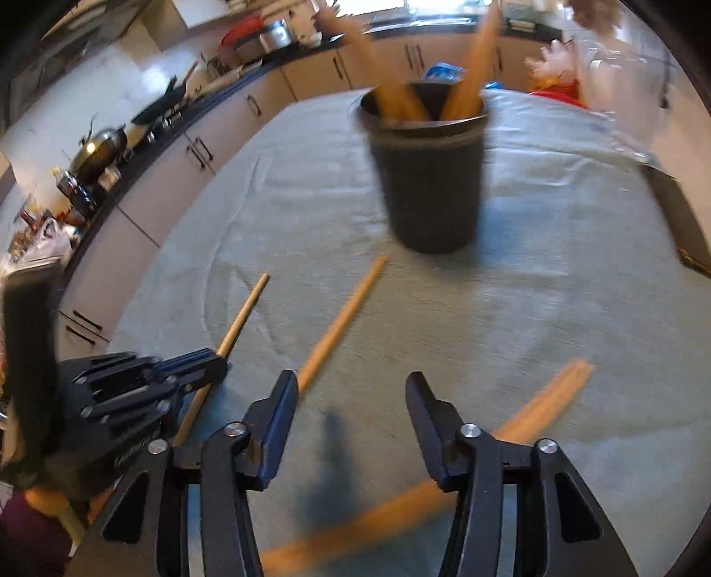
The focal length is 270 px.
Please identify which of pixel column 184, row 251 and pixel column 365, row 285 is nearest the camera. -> Pixel column 365, row 285 sits closer.
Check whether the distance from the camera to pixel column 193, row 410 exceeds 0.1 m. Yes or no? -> Yes
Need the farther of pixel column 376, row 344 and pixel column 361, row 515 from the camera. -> Looks like pixel column 376, row 344.
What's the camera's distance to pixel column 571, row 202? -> The camera is 0.167 m from pixel column 571, row 202.
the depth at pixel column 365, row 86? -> Depth: 1.059 m.
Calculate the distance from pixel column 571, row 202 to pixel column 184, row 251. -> Best guess: 0.415 m.
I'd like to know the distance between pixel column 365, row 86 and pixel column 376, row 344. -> Close to 1.455 m.
